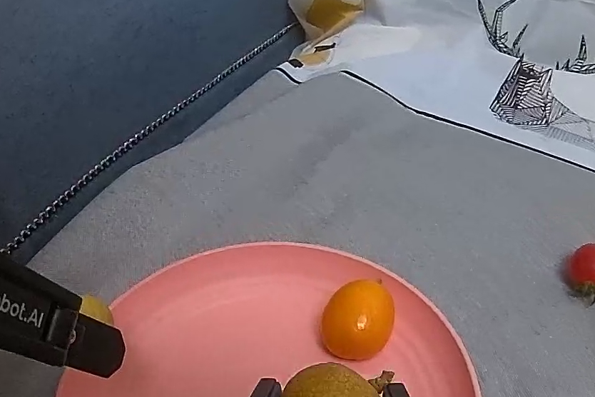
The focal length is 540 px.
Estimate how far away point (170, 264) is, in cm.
28.0
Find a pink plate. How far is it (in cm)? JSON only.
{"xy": [217, 320], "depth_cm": 28.0}
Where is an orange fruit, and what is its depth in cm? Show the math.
Location: (359, 310)
Edges: (357, 280), (357, 360)
Size in the image = 360 - 280 = 80 px
Actual size ≈ 3.9 cm
Distance = focal length × actual size / size in the image = 540 × 3.9 / 80 = 26.3 cm
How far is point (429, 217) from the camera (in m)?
0.347
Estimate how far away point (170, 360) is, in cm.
26.2
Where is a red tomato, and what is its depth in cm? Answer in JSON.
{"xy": [589, 265], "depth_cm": 29.4}
